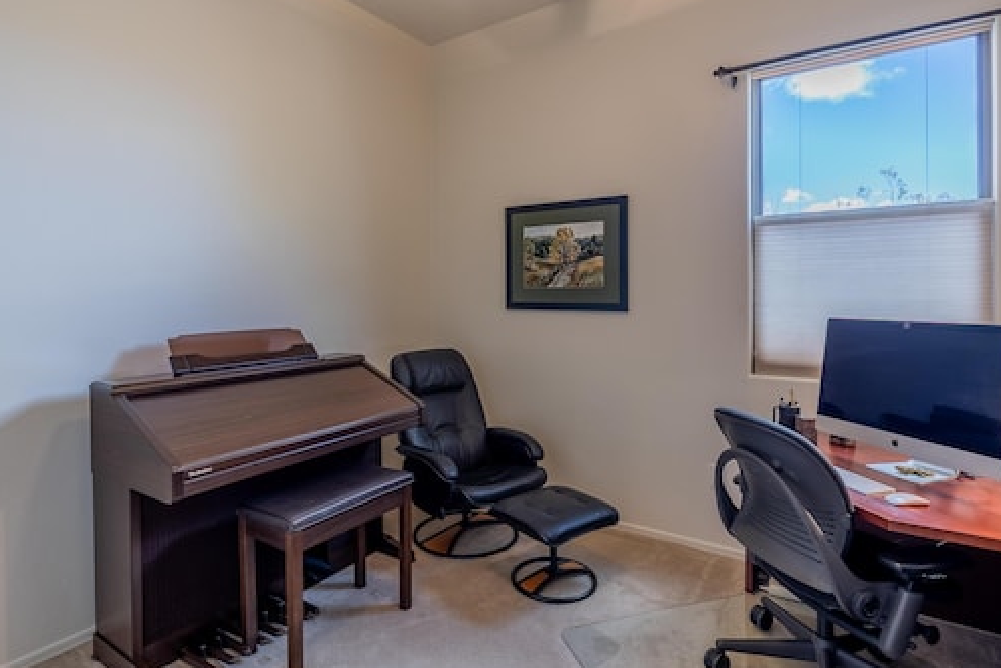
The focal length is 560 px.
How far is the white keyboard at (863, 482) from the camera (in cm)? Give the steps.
Edge pixels: (833, 467), (894, 491)
True size ≈ 22.2 cm
Size in pixels = √((894 − 833)² + (491 − 467)²) = 66 px
Distance from the camera = focal length × true size / size in pixels = 560 × 22.2 / 66 = 188.4 cm
